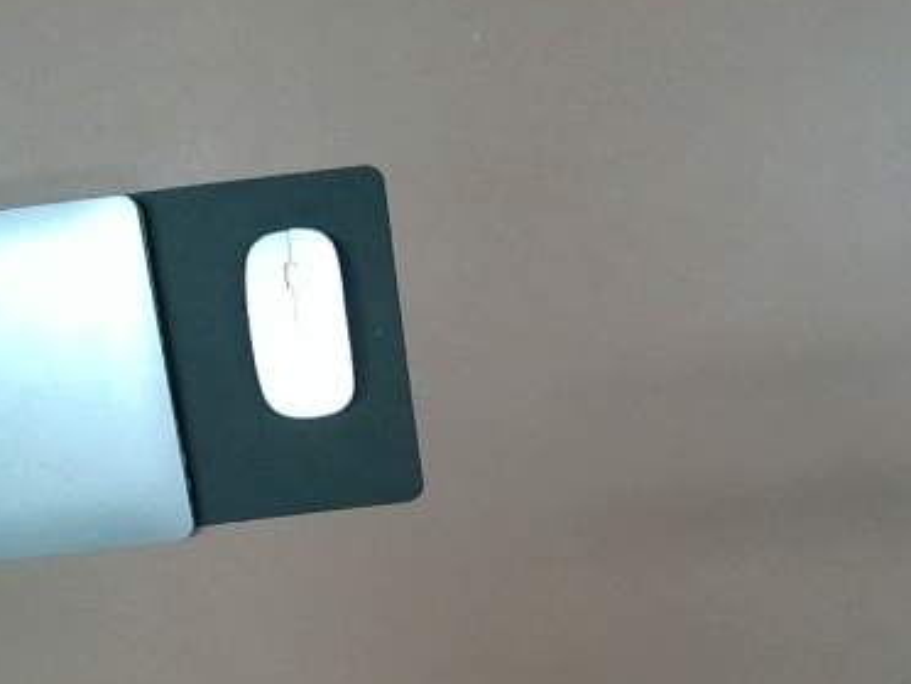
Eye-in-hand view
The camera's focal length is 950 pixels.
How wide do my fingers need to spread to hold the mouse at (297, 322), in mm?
59 millimeters
